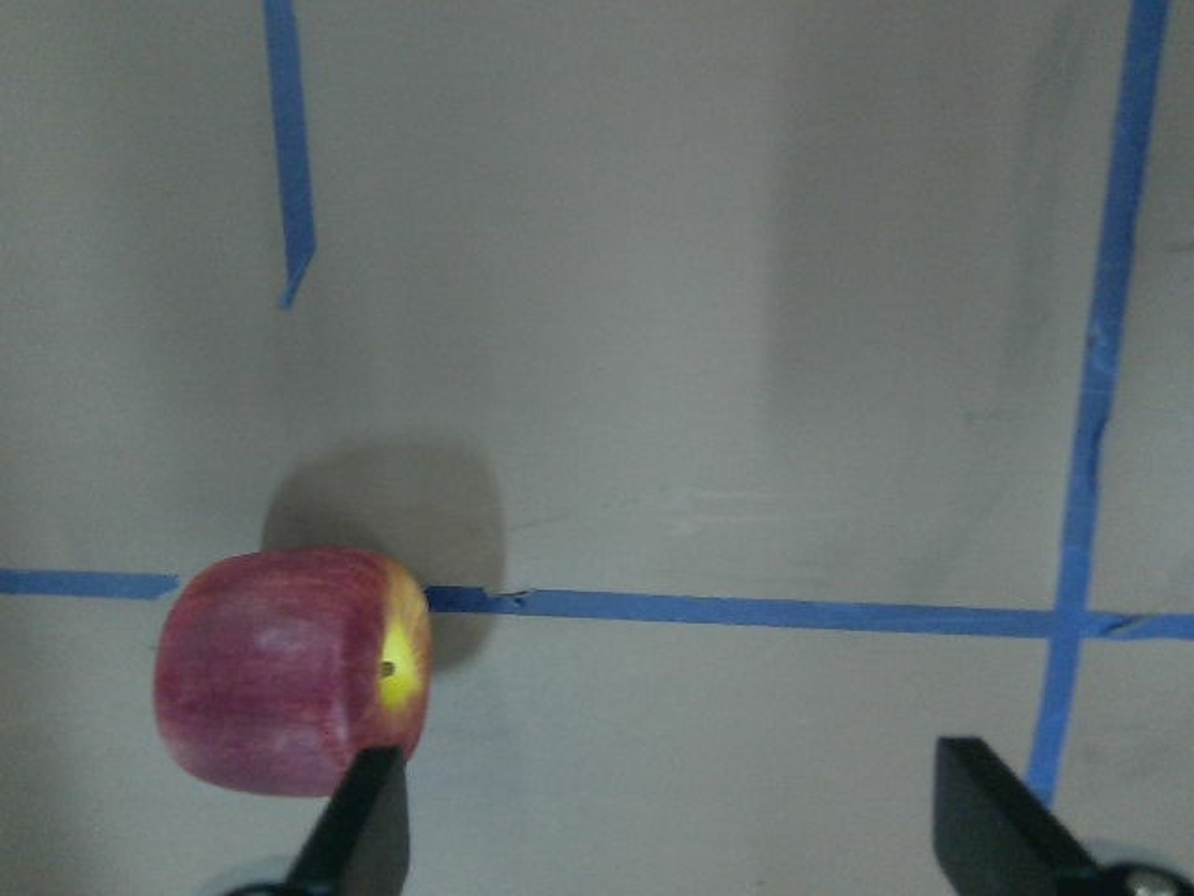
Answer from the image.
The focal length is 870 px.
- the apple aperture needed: 76 millimeters
